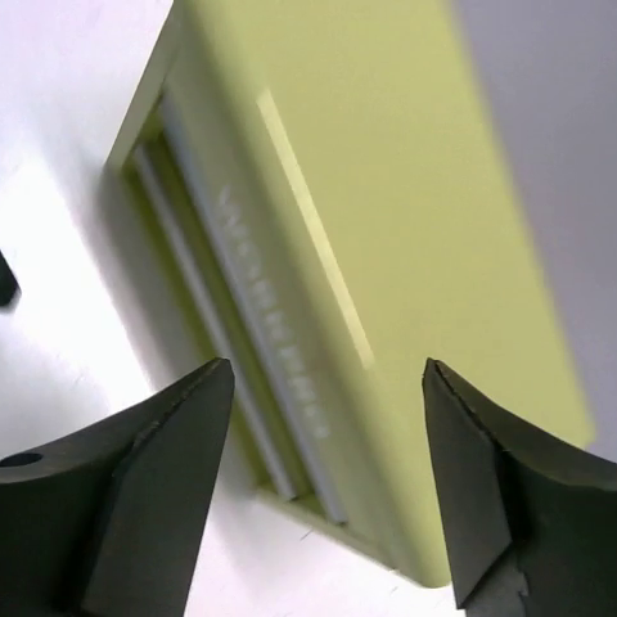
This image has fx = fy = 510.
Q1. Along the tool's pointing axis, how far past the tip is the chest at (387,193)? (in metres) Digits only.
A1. 0.106

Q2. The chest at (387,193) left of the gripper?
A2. No.

